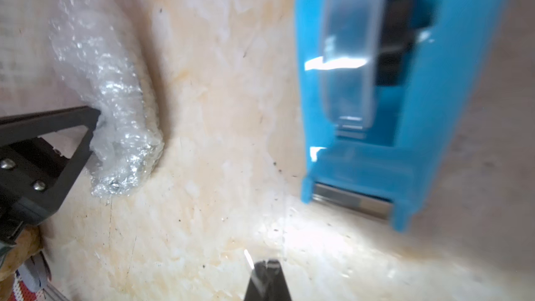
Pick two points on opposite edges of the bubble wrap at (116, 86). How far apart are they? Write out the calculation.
Actual size: about 5.9 cm
Edge pixels: (80, 97), (149, 77)
Size in the image = sqrt((149 - 80)^2 + (97 - 77)^2) = 72 px
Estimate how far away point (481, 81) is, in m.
0.08
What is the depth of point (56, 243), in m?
0.43
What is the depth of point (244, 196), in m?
0.15
